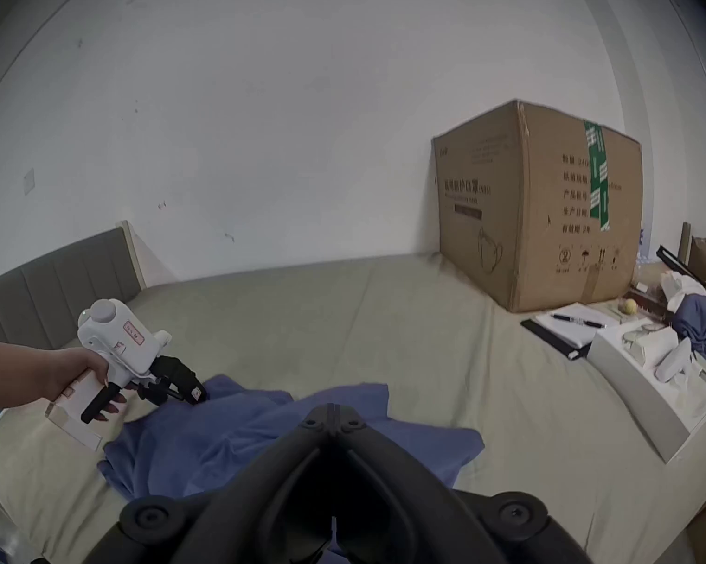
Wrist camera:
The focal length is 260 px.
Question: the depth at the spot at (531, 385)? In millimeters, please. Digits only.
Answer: 344

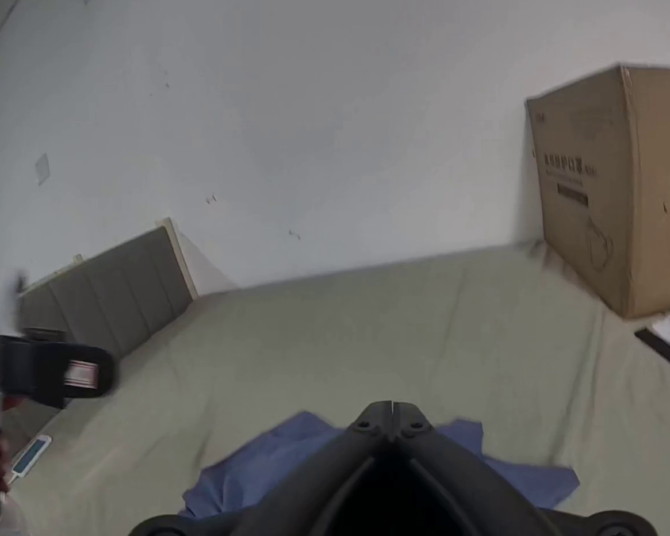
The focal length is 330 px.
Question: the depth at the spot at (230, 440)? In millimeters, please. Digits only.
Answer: 517

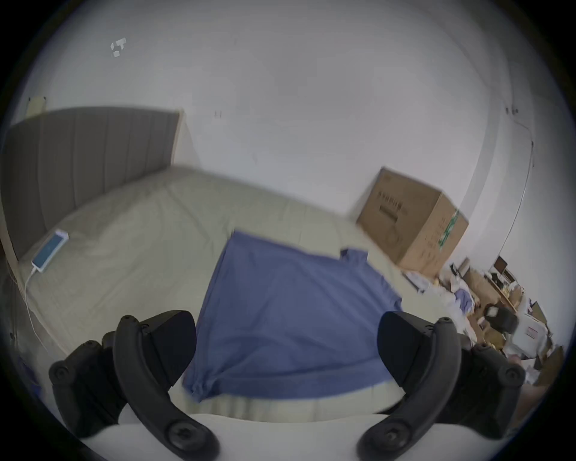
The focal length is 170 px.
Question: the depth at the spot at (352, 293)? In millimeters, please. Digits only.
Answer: 487

